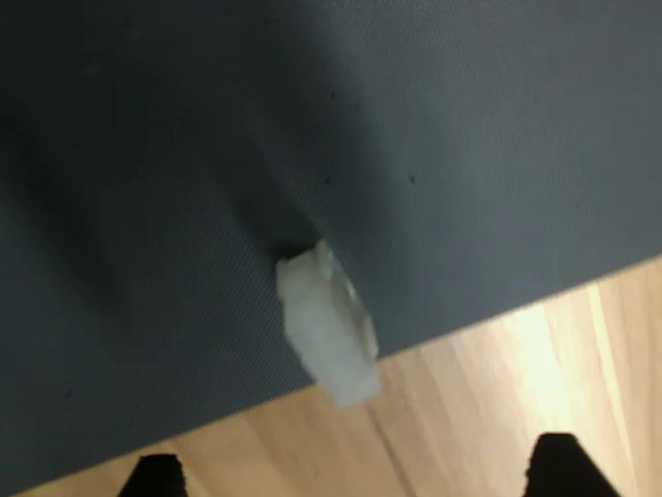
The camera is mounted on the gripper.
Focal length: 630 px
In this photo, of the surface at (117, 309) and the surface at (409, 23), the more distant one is the surface at (117, 309).
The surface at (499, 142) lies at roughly 130 millimetres from the camera.
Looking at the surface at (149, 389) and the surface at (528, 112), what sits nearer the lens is the surface at (528, 112).
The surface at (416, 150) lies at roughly 129 millimetres from the camera.
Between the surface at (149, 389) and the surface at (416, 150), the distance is 84 millimetres.
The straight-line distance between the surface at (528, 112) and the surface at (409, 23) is 31 millimetres.
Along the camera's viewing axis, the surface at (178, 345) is 145 millimetres out.
